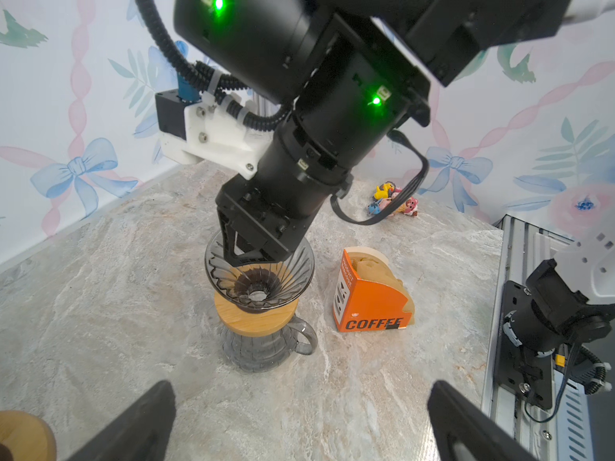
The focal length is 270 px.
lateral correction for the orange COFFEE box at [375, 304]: 10 cm right.
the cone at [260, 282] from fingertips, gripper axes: 5 cm left, 10 cm down, 22 cm forward.
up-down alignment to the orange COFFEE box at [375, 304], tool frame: 15 cm down.
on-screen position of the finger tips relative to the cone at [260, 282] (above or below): Below.
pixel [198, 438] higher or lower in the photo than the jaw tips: Lower.
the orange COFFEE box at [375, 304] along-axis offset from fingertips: 23 cm.
